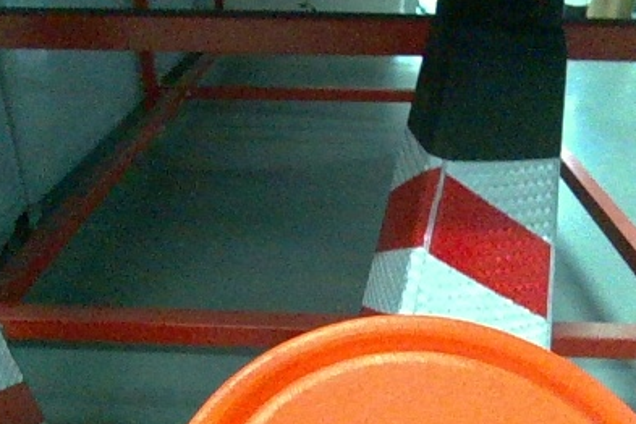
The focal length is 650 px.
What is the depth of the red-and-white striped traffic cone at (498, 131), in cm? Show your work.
Real size ≈ 12.5 cm
Endpoints: (408, 114), (560, 144)
Size in pixels = sqrt((560 - 408)^2 + (144 - 114)^2) = 155 px
Depth = focal length * real size / size in pixels = 650 * 12.5 / 155 = 52.4 cm
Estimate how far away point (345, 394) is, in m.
0.066
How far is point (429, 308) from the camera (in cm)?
52.3
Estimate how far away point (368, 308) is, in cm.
64.0
